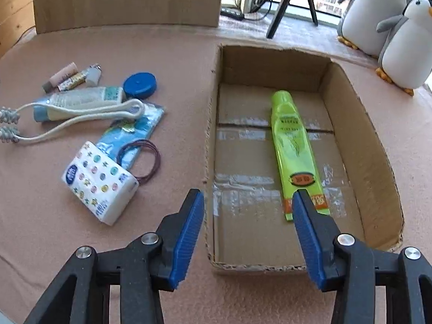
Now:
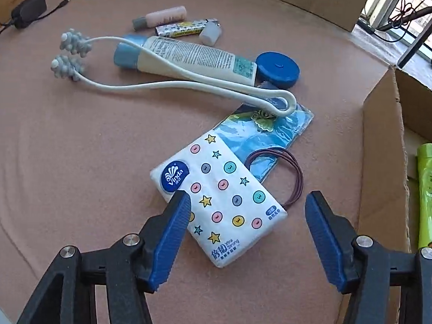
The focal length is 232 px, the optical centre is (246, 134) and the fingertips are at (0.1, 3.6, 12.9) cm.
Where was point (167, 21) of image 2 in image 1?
[65, 78]
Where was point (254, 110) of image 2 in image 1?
[121, 120]
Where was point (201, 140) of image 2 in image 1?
[82, 149]
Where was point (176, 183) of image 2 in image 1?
[72, 178]
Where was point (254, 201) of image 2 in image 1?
[111, 174]
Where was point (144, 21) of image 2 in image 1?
[49, 84]
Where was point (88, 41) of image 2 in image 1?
[16, 111]
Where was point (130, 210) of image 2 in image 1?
[61, 208]
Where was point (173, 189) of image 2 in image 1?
[72, 181]
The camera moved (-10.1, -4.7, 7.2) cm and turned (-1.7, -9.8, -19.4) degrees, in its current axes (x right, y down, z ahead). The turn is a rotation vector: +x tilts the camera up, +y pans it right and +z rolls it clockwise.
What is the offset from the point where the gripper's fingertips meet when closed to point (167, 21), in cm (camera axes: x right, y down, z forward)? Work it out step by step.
Match in image 1: (65, 78)
Lens distortion: too large to triangulate
Depth by eye ≈ 26.4 cm
Right of the camera ≈ -10.4 cm
Down from the camera ≈ -14.9 cm
Offset = (right, down, depth) - fingertips = (-10.4, -14.9, 26.4) - (0.1, 3.6, 12.9) = (-10.5, -18.5, 13.5) cm
If I closed now, would that point be between the fingertips? no
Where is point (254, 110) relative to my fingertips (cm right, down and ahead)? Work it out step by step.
Match in image 1: (121, 120)
Lens distortion: too large to triangulate
Depth by eye ≈ 20.8 cm
Right of the camera = (x - centre x) × depth / focal length = (254 - 246) × 20.8 / 232 = 0.7 cm
Down from the camera = (y - centre y) × depth / focal length = (110 - 134) × 20.8 / 232 = -2.2 cm
Offset = (right, down, depth) - fingertips = (0.7, -2.2, 20.8) - (0.1, 3.6, 12.9) = (0.6, -5.8, 7.9) cm
If I closed now, would that point be between the fingertips? no
